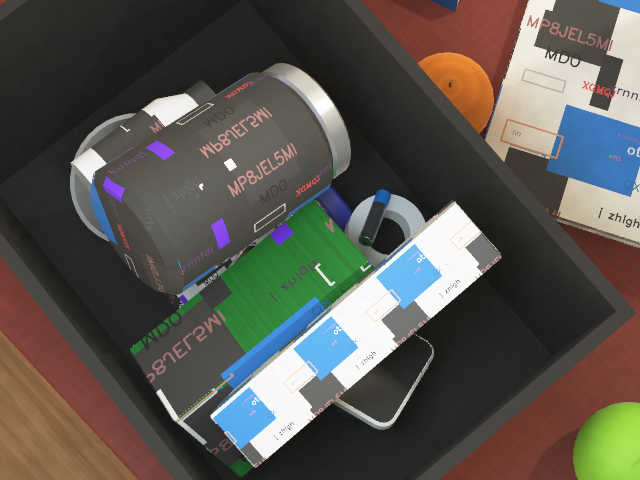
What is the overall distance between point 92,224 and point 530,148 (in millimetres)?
335

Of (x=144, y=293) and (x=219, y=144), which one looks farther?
(x=144, y=293)

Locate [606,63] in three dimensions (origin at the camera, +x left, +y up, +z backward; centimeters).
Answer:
(-21.9, 13.5, -94.8)

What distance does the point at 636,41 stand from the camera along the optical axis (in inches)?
37.44

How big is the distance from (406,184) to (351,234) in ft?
0.328

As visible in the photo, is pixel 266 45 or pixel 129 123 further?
pixel 266 45

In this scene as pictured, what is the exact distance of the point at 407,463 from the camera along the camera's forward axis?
90.0 cm

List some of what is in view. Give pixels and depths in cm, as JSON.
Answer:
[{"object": "battery", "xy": [374, 218], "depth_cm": 84.2}, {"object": "box", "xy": [355, 333], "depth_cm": 70.0}]

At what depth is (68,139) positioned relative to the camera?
954mm

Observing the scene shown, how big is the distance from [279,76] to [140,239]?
0.131 meters

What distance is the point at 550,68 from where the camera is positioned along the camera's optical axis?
0.947 m

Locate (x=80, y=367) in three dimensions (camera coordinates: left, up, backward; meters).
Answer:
(0.178, -0.095, -0.920)

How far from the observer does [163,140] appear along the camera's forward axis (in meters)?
0.706

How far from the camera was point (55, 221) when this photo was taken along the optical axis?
940 mm

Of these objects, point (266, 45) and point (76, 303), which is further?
point (266, 45)

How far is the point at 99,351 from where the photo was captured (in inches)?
29.14

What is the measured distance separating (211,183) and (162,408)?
23.6 cm

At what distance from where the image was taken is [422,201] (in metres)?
0.931
